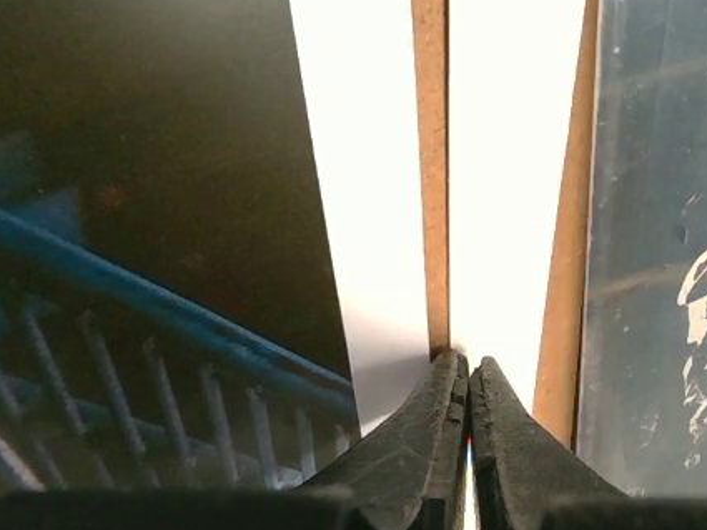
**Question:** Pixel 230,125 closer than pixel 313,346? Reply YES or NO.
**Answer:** YES.

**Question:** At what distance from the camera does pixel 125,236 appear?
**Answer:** 9.3 centimeters.

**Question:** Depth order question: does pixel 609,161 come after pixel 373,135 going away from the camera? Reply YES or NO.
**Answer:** YES.

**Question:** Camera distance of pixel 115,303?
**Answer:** 9.8 centimeters.

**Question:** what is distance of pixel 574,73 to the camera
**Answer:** 11.8 centimeters.

